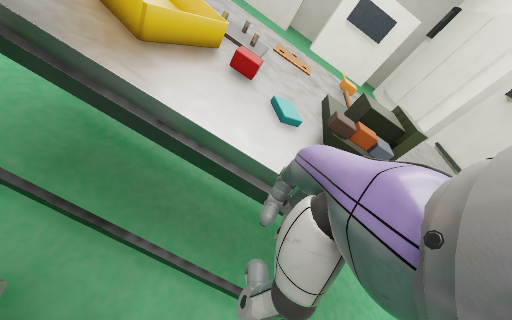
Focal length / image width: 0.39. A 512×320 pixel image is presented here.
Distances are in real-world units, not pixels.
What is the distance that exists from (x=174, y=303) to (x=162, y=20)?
3.158 ft

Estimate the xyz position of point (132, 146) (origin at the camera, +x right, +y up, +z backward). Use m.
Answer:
(-0.706, 0.077, -1.210)

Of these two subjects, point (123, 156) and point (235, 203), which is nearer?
point (123, 156)

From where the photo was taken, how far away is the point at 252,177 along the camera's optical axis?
322 mm

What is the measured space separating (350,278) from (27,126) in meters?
1.981

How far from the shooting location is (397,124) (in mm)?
475

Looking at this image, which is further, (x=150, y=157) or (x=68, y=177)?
(x=150, y=157)

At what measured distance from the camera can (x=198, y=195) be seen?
48.07 inches

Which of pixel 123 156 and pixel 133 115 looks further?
pixel 123 156

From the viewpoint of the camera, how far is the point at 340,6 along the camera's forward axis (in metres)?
5.667

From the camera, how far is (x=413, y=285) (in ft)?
0.161

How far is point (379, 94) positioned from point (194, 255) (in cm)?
744.5

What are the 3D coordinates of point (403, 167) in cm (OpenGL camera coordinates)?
(4.8, -0.2, -6.8)

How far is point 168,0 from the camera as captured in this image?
1.735 ft

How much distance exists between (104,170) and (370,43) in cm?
718.9

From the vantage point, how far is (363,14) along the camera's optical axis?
18.360 feet

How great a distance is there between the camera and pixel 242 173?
1.038 ft

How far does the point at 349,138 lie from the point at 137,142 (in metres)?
1.194

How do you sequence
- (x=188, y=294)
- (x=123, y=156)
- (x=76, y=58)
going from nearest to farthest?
(x=76, y=58) < (x=188, y=294) < (x=123, y=156)

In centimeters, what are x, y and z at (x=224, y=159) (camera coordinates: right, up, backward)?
(-4.7, 0.1, -31.6)

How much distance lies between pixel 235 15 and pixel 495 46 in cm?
546.1

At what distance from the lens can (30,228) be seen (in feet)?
2.550

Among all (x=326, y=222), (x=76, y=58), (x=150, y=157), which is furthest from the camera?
(x=150, y=157)
